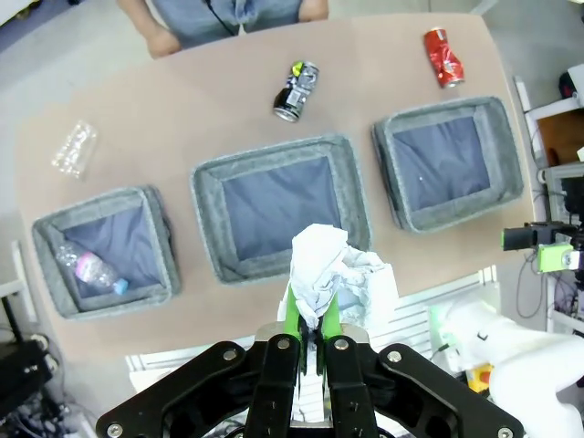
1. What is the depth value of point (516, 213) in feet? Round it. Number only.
2
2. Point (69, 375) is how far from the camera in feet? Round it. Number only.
5
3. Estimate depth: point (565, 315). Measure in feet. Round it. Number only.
5
